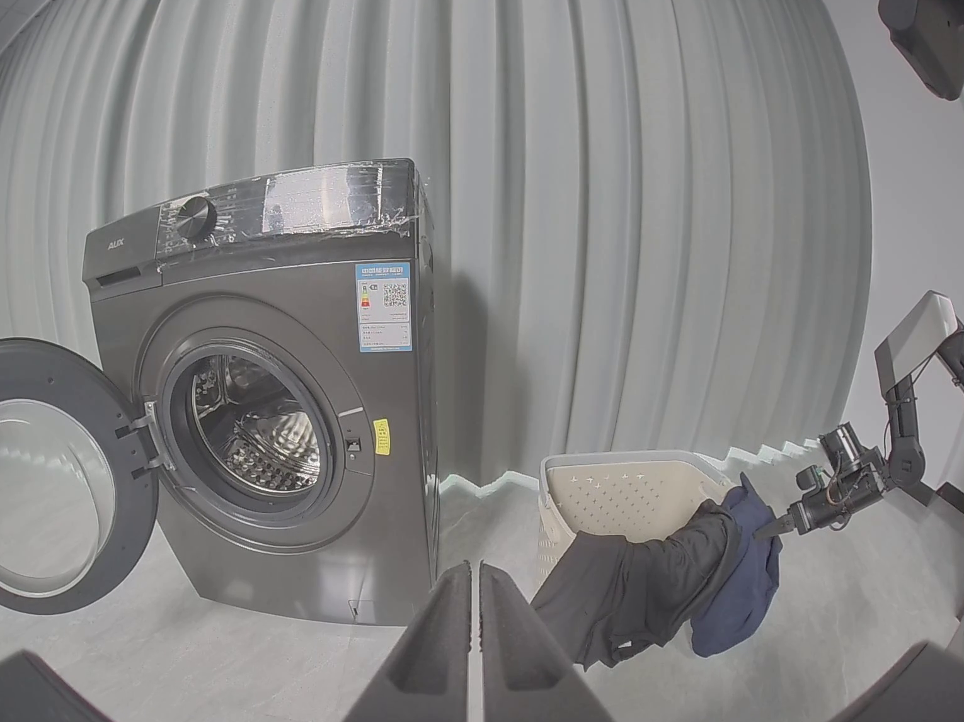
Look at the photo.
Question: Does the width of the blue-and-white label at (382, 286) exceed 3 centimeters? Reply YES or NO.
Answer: YES.

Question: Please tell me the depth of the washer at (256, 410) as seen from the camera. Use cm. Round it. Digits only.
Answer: 75

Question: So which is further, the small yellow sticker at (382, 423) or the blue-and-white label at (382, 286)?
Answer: small yellow sticker

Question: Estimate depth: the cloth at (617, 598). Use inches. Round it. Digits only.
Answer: 16

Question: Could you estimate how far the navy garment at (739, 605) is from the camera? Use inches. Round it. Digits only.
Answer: 16

